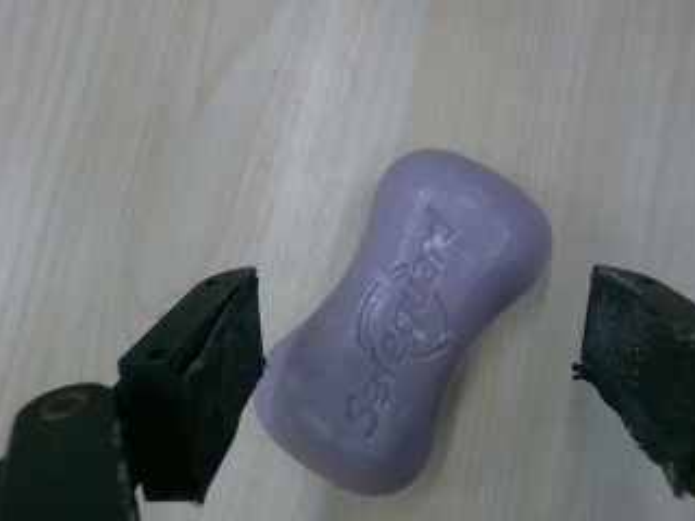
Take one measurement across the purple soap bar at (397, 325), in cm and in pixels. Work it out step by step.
Real span ≈ 9.0 cm
Endpoints: (310, 468), (491, 172)
Span in the image = √((491 − 310)² + (468 − 172)²) = 347 px
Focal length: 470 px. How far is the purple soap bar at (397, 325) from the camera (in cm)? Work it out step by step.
Distance from the camera = focal length × real span / span in the image = 470 × 9.0 / 347 = 12.2 cm
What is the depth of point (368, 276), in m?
0.121
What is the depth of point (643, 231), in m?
0.147
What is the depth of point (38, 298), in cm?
15.8
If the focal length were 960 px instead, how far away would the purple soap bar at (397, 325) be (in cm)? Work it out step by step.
Distance from the camera = focal length × real span / span in the image = 960 × 9.0 / 347 = 24.9 cm
